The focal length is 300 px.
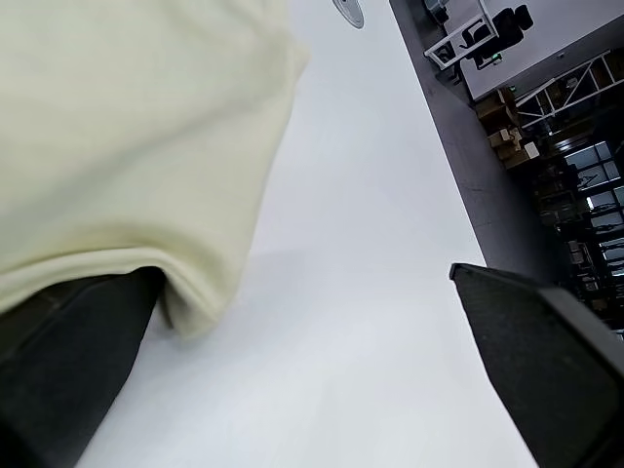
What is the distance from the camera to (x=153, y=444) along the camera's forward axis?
8.1cm

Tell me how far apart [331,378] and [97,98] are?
139 mm

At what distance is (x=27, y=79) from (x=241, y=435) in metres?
0.127

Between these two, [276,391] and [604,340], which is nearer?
[604,340]

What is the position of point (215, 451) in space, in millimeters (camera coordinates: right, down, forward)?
(-30, 63, 93)

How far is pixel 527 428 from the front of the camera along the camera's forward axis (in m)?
0.065

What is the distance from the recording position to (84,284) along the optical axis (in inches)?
2.40

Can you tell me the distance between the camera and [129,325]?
7.3cm

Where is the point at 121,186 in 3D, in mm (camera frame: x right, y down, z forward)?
(-54, -18, 85)

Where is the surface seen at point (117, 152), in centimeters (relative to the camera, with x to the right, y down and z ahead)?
(-6.0, -3.0, 9.1)

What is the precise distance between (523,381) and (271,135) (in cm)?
14.3

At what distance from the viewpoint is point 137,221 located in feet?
0.268

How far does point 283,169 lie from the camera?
0.504ft

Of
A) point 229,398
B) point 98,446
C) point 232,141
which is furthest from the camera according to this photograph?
point 232,141

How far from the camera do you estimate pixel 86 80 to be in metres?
0.095

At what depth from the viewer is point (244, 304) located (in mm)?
114

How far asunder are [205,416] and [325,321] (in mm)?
67

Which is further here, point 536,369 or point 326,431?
point 326,431

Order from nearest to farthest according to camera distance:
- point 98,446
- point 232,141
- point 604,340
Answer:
point 604,340, point 98,446, point 232,141

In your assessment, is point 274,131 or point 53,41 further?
point 274,131

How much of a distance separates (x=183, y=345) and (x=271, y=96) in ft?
0.444

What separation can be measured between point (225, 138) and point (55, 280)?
90 millimetres

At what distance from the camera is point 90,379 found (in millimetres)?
61
